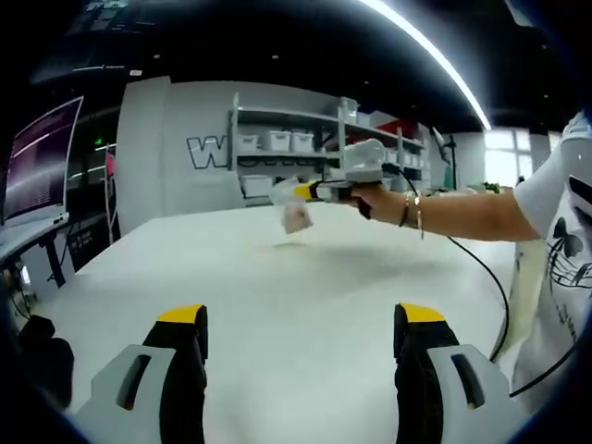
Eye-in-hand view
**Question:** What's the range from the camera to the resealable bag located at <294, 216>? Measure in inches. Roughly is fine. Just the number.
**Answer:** 17

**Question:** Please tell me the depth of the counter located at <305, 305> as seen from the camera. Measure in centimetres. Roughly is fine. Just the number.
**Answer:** 23

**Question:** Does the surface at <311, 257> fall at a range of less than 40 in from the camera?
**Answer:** yes

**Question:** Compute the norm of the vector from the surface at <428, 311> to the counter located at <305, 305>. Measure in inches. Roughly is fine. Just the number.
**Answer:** 6

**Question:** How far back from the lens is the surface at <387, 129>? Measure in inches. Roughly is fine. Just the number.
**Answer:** 165

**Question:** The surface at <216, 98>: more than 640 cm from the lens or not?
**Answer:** no

